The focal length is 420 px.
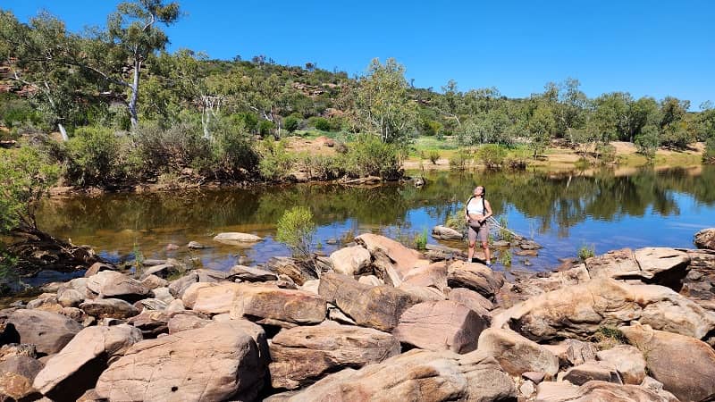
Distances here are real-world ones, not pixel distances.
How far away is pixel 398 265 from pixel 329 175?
33910 millimetres

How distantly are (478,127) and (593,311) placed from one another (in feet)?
217

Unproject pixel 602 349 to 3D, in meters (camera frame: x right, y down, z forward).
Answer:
(4.29, 2.60, 7.35)

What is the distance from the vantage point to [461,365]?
18.3 feet

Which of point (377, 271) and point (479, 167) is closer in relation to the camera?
point (377, 271)

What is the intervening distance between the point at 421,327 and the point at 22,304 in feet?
33.9

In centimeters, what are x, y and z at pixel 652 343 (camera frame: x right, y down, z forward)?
(490, 236, 697)

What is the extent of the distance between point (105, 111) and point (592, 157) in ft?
241

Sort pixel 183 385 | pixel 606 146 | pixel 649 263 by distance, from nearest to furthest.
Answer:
pixel 183 385 → pixel 649 263 → pixel 606 146

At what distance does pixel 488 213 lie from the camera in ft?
42.9

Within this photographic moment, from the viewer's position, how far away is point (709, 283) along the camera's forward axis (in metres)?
12.8

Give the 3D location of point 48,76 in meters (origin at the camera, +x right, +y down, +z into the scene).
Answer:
(-28.88, -11.66, 39.31)

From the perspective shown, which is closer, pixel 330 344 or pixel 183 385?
pixel 183 385

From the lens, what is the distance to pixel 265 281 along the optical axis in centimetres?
1134

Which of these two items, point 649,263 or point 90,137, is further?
point 90,137

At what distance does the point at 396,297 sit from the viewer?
7812 mm

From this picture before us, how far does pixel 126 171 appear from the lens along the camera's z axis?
3678 centimetres

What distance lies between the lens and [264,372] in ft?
21.7

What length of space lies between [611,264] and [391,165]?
3455 centimetres

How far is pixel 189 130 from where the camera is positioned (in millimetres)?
38594

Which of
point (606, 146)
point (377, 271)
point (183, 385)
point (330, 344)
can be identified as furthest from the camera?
point (606, 146)

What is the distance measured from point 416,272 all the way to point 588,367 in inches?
216

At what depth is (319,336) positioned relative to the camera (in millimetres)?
6840
